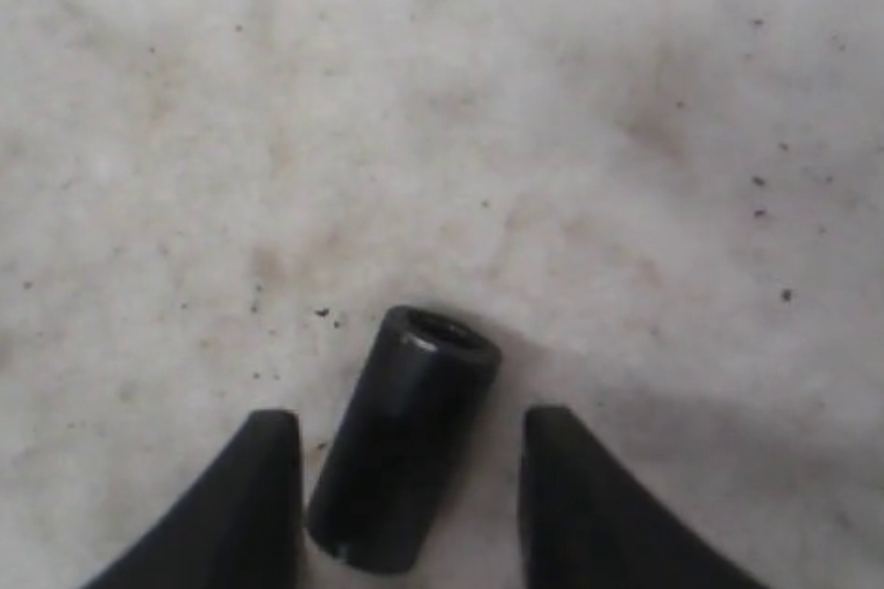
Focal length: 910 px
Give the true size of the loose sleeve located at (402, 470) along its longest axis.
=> 37 mm
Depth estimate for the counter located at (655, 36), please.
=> 130 mm
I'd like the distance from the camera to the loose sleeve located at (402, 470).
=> 127 mm
